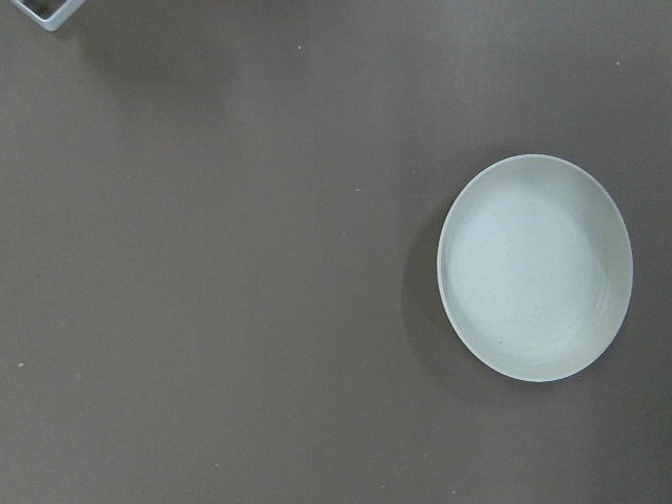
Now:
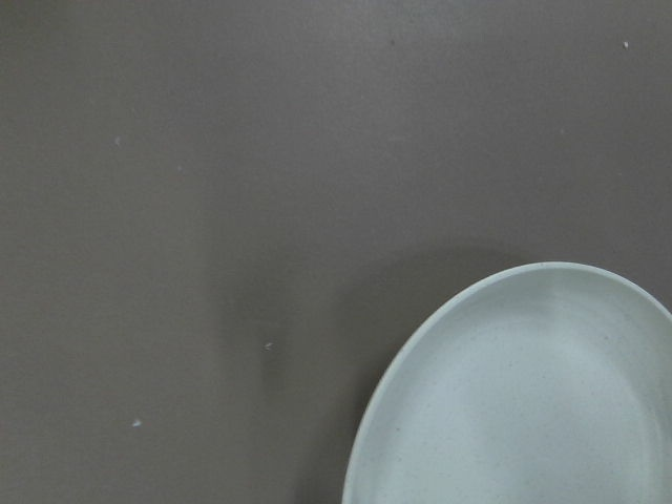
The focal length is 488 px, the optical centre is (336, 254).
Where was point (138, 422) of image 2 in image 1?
[358, 189]
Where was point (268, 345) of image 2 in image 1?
[414, 172]
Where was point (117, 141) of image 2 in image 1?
[365, 69]
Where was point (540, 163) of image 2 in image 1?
[557, 117]
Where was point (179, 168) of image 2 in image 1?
[387, 86]
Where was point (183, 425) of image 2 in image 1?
[375, 196]
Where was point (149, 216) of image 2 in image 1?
[373, 104]
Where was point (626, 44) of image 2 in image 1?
[618, 63]
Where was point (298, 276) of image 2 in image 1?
[431, 145]
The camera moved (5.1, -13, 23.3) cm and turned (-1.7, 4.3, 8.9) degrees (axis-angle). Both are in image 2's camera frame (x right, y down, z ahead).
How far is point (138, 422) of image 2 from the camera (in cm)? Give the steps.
In image 1: (358, 189)
Lens distortion: small
Without the rotation = (358, 189) rotated by (1.7, -4.3, -8.9) degrees = (310, 174)
Parallax in y = 174 - 422 = -248 px
Pixels from centre = 174 - 254 = -80 px
Depth = (focal length * move down - pixels from centre * move ahead) / parallax = (488 * (-13) - (-80) * 23.3) / (-248) = (-6344 - (-1864)) / (-248) = -4480 / (-248) = 18.1 cm
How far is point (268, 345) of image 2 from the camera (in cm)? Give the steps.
In image 1: (414, 172)
Lens distortion: small
Without the rotation = (414, 172) rotated by (1.7, -4.3, -8.9) degrees = (363, 150)
Parallax in y = 150 - 345 = -195 px
Pixels from centre = 150 - 254 = -104 px
Depth = (focal length * move down - pixels from centre * move ahead) / parallax = (488 * (-13) - (-104) * 23.3) / (-195) = (-6344 - (-2423.2)) / (-195) = -3920.8 / (-195) = 20.1 cm
